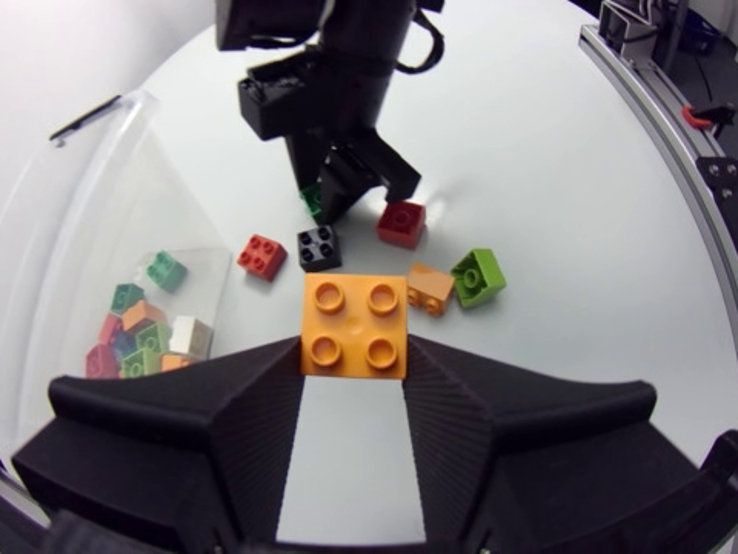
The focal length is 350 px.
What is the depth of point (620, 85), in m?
0.311
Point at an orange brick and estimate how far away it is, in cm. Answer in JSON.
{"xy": [354, 325], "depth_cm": 9.5}
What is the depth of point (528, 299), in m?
0.241
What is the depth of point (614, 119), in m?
0.301
